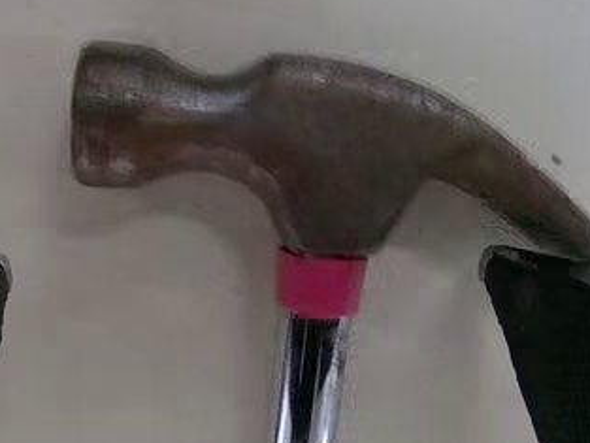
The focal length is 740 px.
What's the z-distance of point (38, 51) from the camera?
9.8 centimeters.
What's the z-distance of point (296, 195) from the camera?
9.8 centimeters.
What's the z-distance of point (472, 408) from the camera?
11.1 centimeters.
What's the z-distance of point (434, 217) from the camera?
10.9 centimeters.
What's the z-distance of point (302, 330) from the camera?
10.6 centimeters.
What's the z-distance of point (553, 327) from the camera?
9.1 centimeters.
